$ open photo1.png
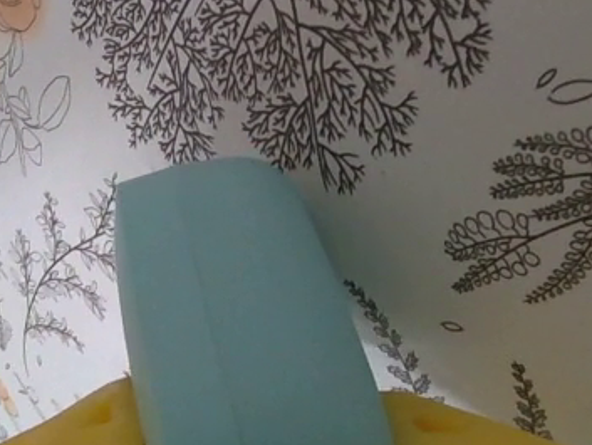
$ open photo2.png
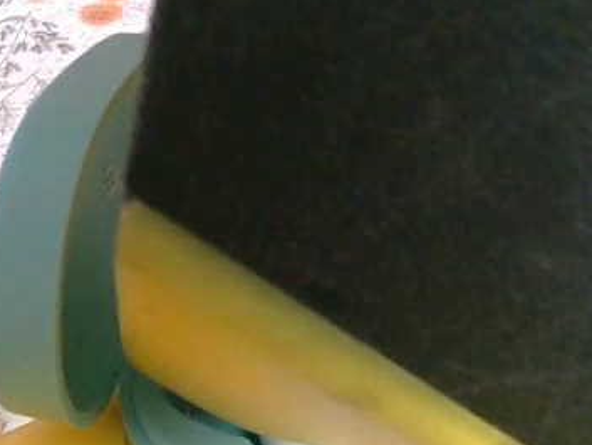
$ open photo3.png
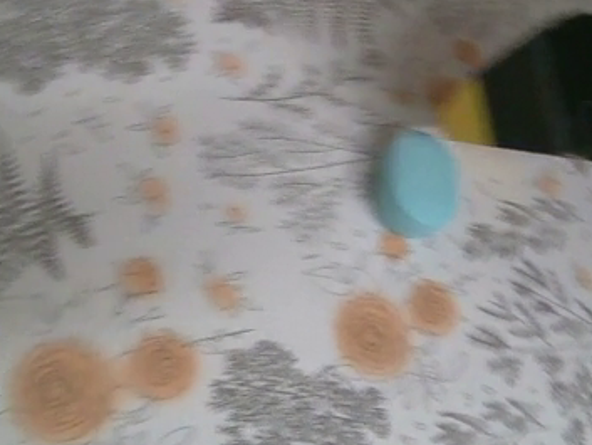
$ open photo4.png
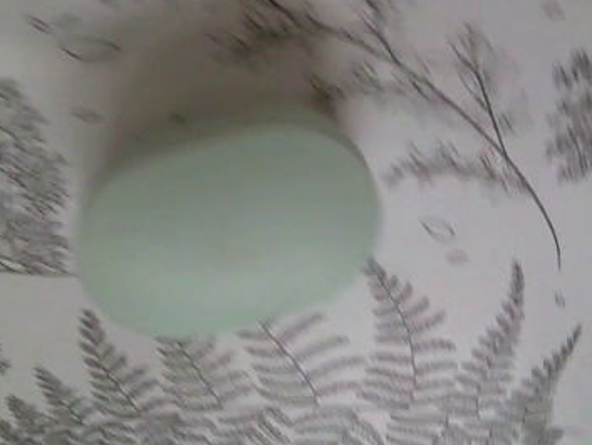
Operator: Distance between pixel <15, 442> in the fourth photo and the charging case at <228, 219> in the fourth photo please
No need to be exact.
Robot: That's roughly 10 centimeters.
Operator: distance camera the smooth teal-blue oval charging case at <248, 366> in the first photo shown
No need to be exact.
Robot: That's 7 centimeters.
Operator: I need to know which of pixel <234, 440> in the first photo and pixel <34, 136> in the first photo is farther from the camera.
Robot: Pixel <34, 136> in the first photo is farther.
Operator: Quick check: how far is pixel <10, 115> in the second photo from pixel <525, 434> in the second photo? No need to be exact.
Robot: The distance is about 50 centimeters.
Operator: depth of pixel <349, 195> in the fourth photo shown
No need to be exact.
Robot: About 13 centimeters.
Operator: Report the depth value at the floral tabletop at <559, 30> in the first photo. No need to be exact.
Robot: Roughly 7 centimeters.
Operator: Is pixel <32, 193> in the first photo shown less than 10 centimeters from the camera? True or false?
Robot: false
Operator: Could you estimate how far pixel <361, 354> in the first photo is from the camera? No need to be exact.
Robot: Estimated at 8 centimeters.
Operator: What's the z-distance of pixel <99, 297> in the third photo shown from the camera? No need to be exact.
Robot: It's 28 centimeters away.
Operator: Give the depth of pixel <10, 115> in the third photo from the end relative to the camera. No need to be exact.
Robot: Close to 48 centimeters.
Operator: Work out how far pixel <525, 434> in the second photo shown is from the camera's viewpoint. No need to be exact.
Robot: Close to 4 centimeters.
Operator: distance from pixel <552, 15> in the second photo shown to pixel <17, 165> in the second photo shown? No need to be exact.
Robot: I'd say 5 centimeters.
